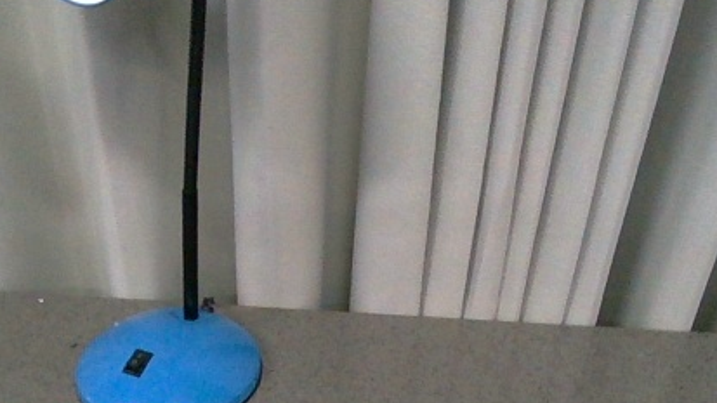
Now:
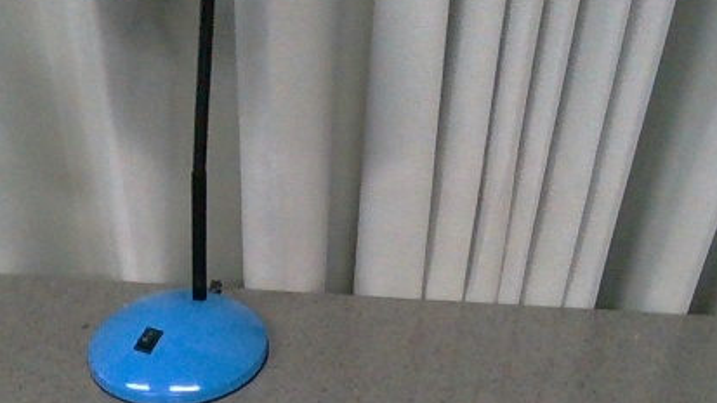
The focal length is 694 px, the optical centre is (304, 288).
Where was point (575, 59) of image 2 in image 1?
[577, 73]
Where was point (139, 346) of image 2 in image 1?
[128, 368]
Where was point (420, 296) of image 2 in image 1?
[418, 313]
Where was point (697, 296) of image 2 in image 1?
[700, 313]
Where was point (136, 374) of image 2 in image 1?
[125, 397]
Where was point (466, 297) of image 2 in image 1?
[464, 315]
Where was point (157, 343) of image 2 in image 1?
[146, 365]
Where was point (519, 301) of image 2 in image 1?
[519, 318]
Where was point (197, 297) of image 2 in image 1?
[188, 317]
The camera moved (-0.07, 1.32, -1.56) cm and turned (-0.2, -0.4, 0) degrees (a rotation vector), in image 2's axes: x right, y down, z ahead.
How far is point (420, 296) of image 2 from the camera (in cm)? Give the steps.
Same point in image 1: (418, 313)
Lens distortion: small
Without the rotation = (418, 313) rotated by (0.2, 0.4, 0) degrees = (423, 311)
Parallax in y = 311 - 296 = 15 px
Pixels from centre = 311 - 288 = 23 px
Depth = (focal length * move down - pixels from centre * move ahead) / parallax = (694 * 1.32 - 23 * (-1.56)) / 15 = (916.08 - (-35.88)) / 15 = 951.96 / 15 = 63.5 cm
